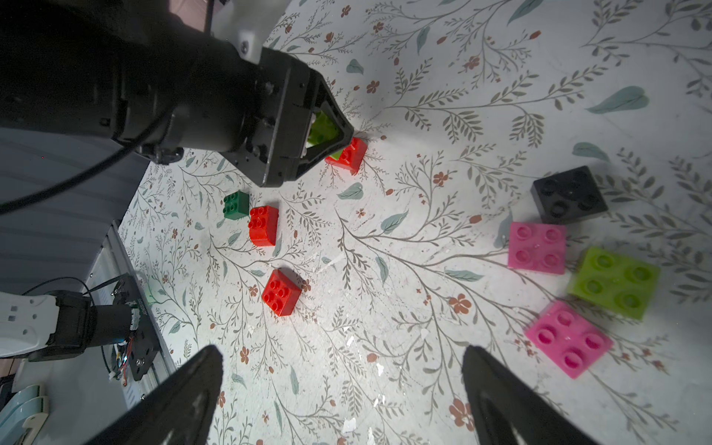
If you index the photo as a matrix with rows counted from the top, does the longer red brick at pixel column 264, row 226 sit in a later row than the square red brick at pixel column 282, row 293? no
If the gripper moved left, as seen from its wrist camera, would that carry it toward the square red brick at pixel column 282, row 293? yes
